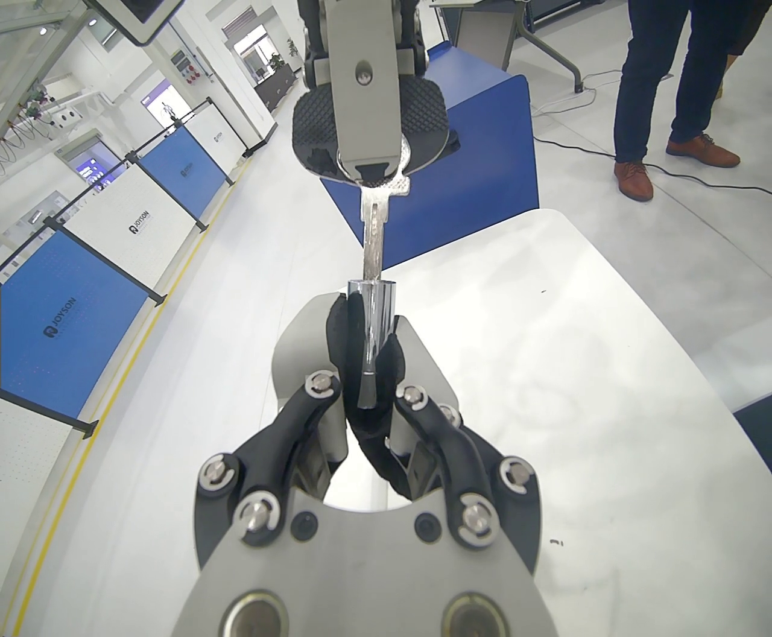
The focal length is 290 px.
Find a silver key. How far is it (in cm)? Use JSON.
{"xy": [374, 211], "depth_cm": 11.2}
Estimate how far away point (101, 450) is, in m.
1.941
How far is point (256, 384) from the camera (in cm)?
156.9
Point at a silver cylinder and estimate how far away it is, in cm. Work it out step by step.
Position in the image: (376, 292)
Edge pixels: (371, 280), (371, 408)
Apparent size = 408 − 280 = 128 px
Real size ≈ 4.6 cm
Distance from the camera = focal length × real size / apparent size = 290 × 4.6 / 128 = 10.4 cm
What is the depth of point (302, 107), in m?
0.109
